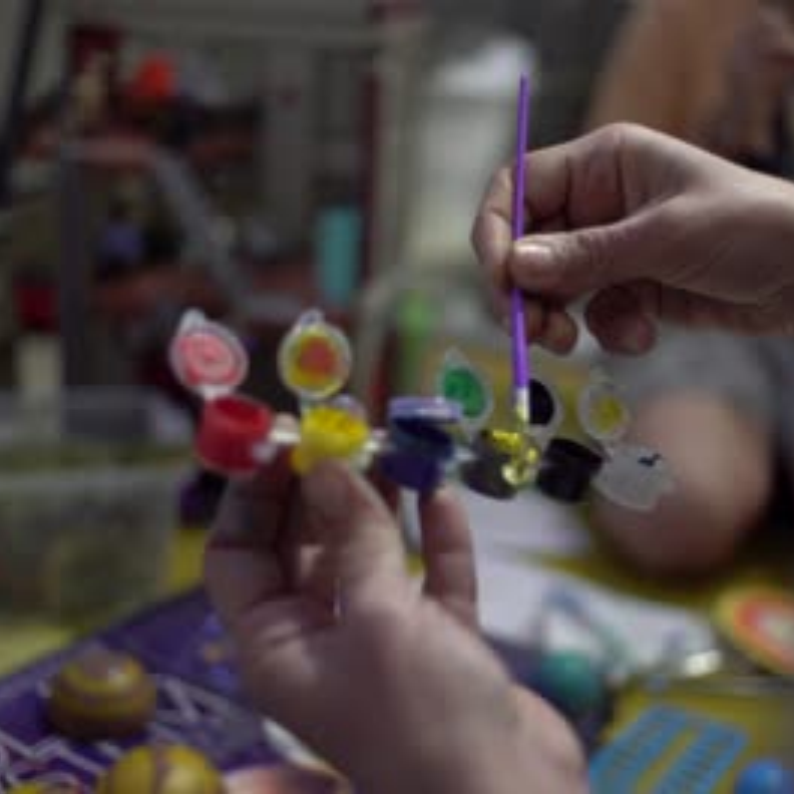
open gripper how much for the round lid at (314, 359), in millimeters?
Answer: About 23 millimeters.
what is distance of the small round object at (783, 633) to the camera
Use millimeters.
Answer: Looks like 797 millimeters.
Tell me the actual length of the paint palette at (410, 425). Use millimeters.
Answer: It measures roughly 148 millimeters.
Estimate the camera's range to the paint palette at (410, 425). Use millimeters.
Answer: It's 517 millimeters away.
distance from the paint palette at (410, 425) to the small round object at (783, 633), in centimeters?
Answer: ~34.1 centimeters
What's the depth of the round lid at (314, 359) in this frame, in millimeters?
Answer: Roughly 542 millimeters from the viewpoint.
